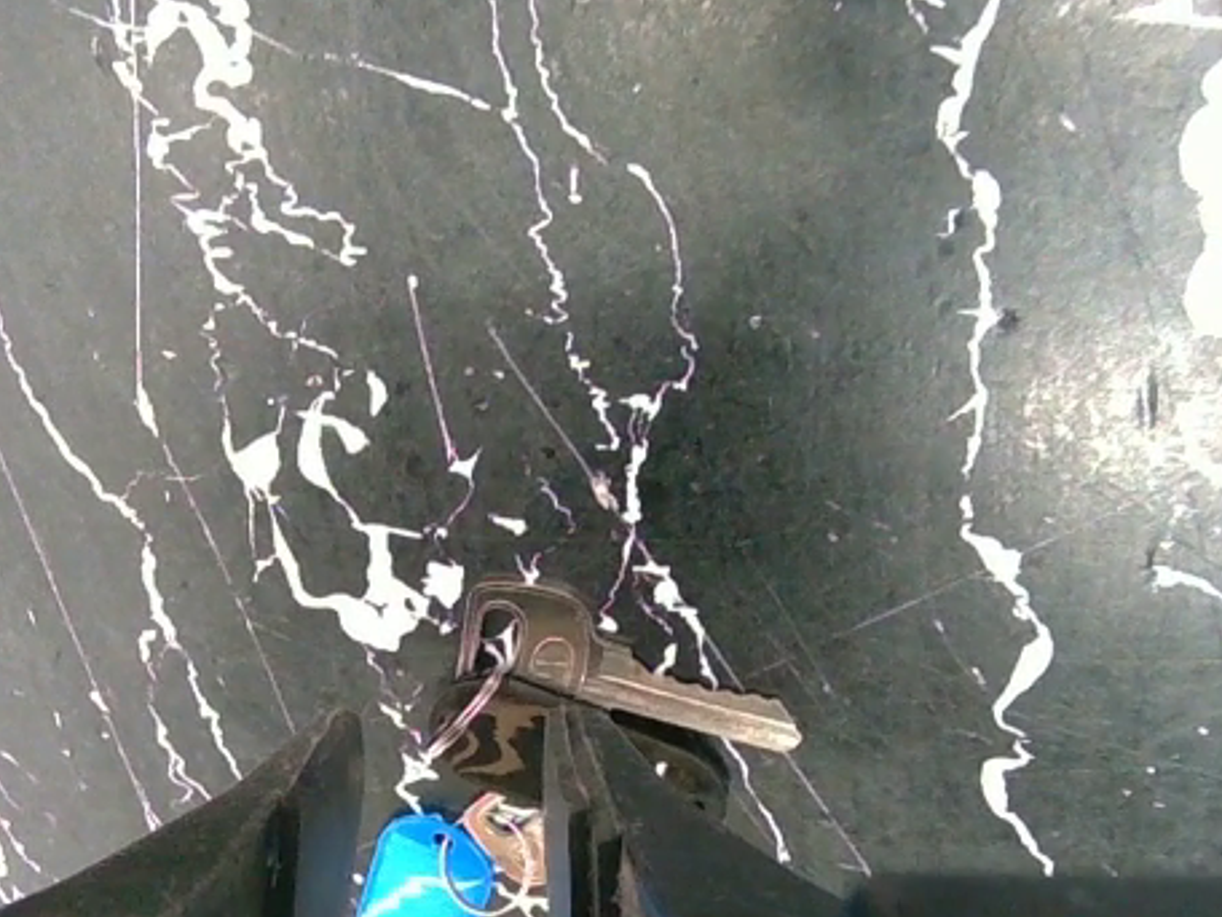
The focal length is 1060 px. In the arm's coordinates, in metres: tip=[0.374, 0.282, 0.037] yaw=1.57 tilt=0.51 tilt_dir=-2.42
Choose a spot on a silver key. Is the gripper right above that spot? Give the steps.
Silver key: at (564, 652)
Going straight down, the gripper lands at: (484, 675)
Error right in the image ≈ 0.011 m
Error up in the image ≈ 0.003 m
Image right, in the arm's axes = (cos(yaw), sin(yaw)) = (cos(1.57), sin(1.57)) = (0.001, 1.000)
Image up, in the arm's axes = (-sin(yaw), cos(yaw)) = (-1.000, 0.001)
Move = error right × image right + error up × image up = 0.011 × (0.001, 1.000) + 0.003 × (-1.000, 0.001) = (-0.003, 0.011) m
New position = tip + move = (0.374, 0.282) + (-0.003, 0.011) = (0.371, 0.293) m
Distance to move = √((-0.003)² + 0.011²) = 0.011 m
Lined up (within 0.02 m)? 0.011 < 0.02, so yes
